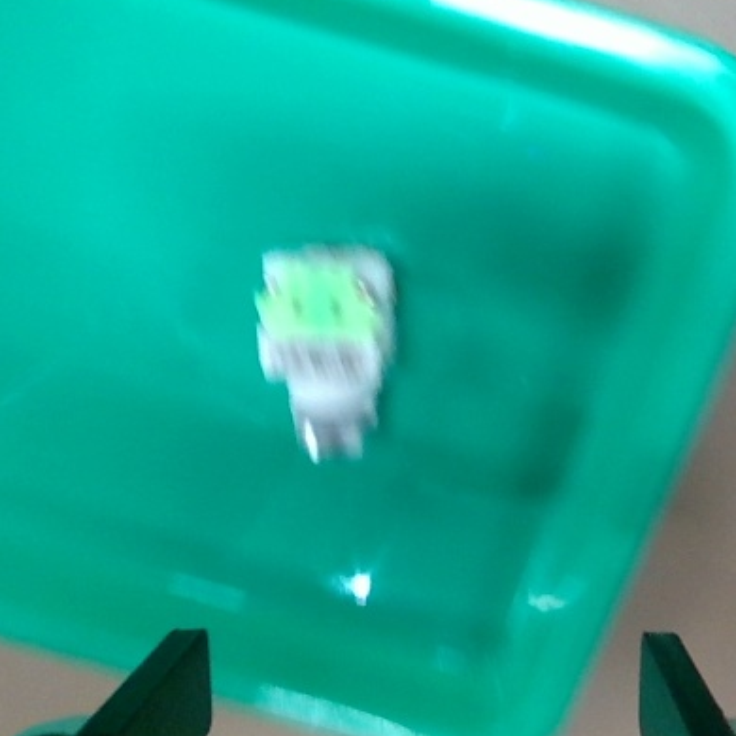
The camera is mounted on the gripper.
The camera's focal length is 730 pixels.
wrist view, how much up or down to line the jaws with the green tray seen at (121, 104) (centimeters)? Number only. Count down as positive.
-14.2

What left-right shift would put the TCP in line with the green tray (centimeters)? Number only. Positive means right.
-10.3

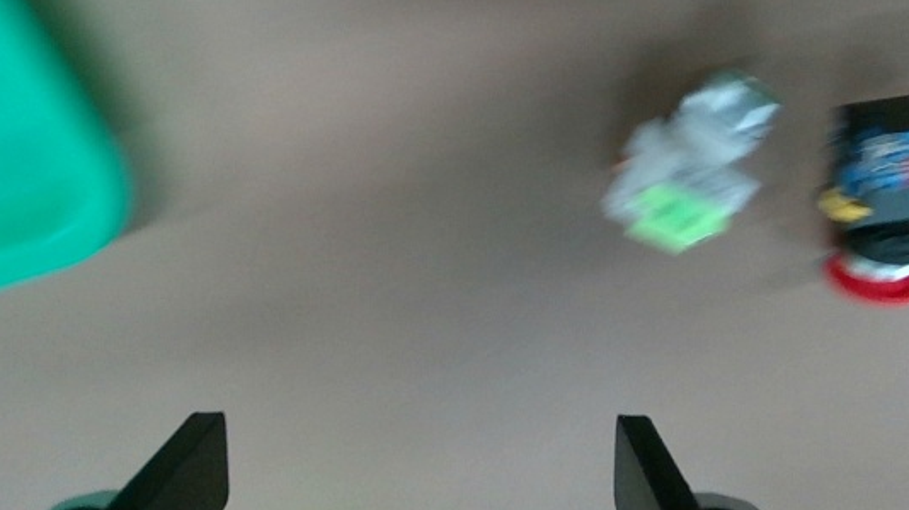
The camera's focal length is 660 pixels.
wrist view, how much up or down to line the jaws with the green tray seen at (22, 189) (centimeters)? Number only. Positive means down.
-5.0

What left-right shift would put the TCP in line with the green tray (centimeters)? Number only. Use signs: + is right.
-16.5

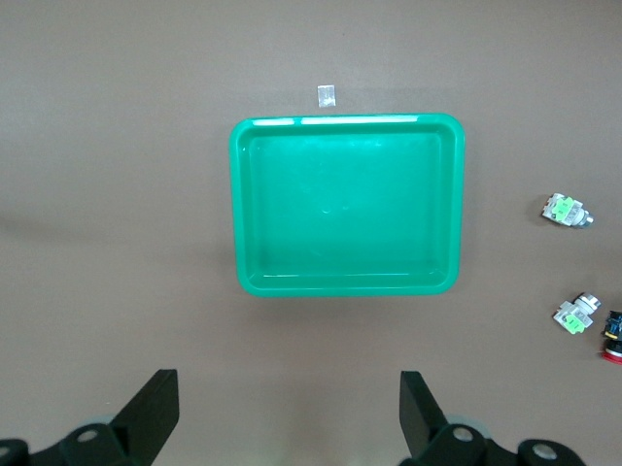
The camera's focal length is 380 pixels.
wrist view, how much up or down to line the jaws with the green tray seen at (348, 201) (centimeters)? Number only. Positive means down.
-8.0

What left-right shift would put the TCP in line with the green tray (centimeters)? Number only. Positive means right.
6.2

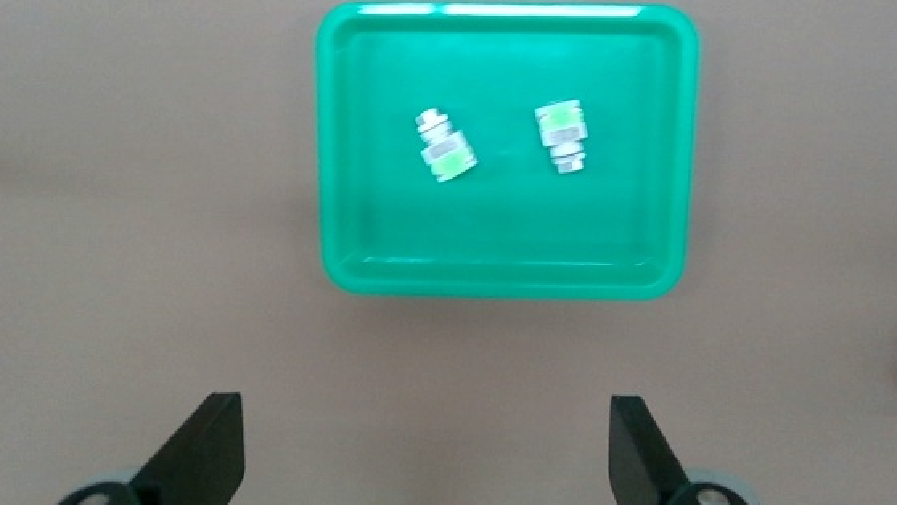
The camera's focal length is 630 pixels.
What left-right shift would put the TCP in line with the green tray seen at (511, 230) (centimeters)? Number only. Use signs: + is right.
5.2

